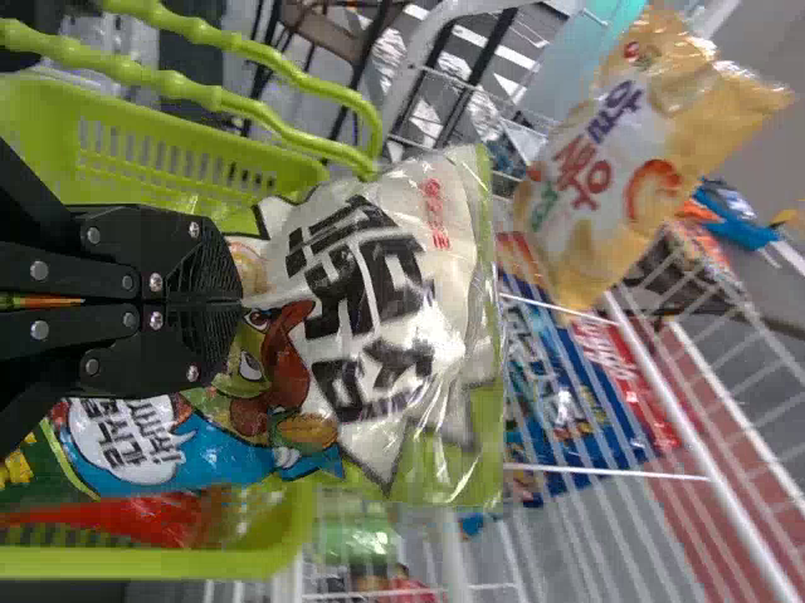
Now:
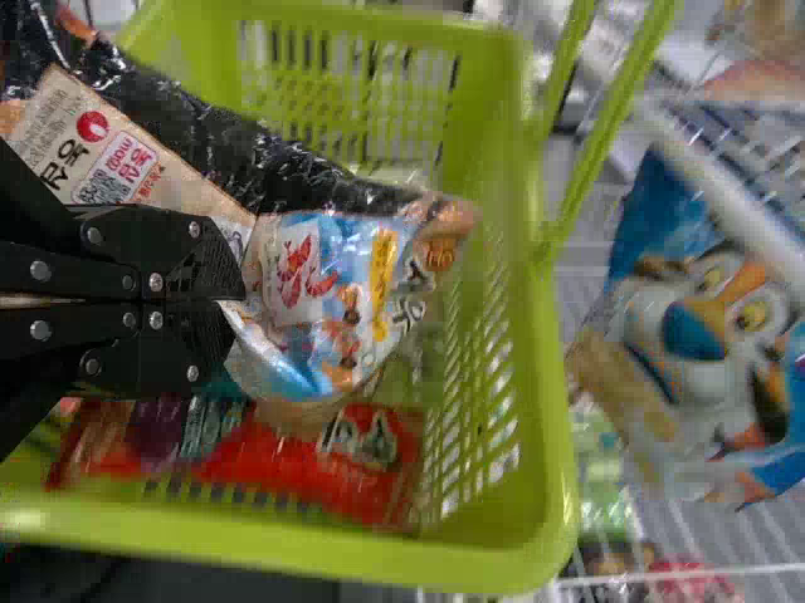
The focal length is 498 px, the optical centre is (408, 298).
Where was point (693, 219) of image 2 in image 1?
hidden
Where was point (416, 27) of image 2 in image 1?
[271, 160]
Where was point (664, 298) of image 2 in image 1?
hidden
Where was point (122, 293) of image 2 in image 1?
on the gripper
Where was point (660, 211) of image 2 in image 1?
hidden
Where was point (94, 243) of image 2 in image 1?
on the gripper
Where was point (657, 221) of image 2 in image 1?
hidden
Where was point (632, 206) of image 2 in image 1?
hidden
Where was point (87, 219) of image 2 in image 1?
on the gripper
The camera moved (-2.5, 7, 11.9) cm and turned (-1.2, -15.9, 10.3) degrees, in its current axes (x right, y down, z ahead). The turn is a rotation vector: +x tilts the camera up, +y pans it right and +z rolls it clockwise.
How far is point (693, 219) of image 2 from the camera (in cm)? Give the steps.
In image 1: hidden, so can't triangulate
Estimated depth ≈ 36.5 cm
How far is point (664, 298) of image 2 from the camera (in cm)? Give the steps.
In image 1: hidden, so can't triangulate
Estimated depth ≈ 38.1 cm
